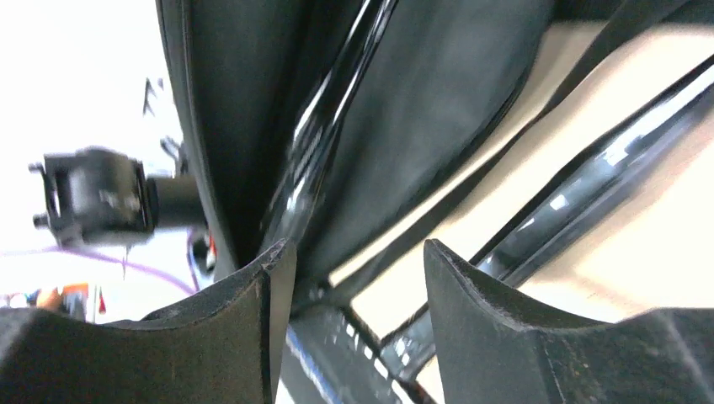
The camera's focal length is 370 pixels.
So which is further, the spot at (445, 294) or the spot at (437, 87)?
The spot at (437, 87)
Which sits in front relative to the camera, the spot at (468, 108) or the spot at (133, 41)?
The spot at (468, 108)
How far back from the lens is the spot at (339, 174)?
10.1 inches
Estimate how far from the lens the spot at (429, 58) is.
8.1 inches
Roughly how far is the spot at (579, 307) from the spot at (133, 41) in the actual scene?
25.9 inches
